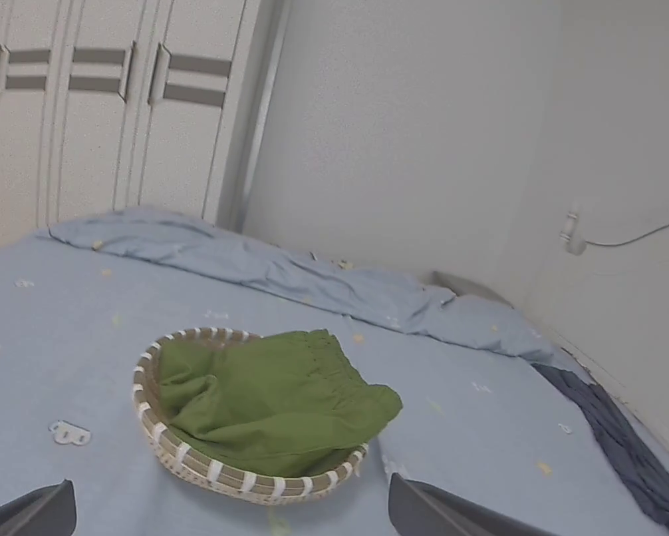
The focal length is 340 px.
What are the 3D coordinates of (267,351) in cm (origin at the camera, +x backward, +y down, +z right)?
(-42.3, 10.6, -8.3)

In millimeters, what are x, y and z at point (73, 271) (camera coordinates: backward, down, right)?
(-634, -6, -582)

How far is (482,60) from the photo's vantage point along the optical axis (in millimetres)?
1815

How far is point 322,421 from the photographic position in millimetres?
320

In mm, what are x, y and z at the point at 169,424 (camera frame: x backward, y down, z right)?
(-284, 151, -154)

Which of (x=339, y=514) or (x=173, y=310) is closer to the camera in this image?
(x=339, y=514)

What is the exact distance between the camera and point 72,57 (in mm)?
1055

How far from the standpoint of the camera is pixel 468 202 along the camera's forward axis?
201.9 centimetres

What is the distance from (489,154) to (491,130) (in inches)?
5.28

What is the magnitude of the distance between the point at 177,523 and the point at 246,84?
1512 mm

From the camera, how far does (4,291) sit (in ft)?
1.504

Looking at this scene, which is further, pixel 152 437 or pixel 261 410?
pixel 261 410

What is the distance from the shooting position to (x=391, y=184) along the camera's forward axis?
1930 mm

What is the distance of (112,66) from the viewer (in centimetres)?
110.7

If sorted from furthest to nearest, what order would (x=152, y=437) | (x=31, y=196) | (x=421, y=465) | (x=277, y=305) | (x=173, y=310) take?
(x=31, y=196)
(x=277, y=305)
(x=173, y=310)
(x=421, y=465)
(x=152, y=437)

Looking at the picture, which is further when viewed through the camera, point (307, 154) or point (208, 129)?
point (307, 154)

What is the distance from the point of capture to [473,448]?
0.525 m

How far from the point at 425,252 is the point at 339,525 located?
6.094 feet

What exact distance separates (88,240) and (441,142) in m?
1.791

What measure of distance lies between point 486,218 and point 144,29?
1.968m

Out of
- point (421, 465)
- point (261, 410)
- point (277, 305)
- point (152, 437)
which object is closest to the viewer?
point (152, 437)

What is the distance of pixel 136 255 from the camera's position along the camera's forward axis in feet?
2.706

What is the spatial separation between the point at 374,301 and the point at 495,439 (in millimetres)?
484
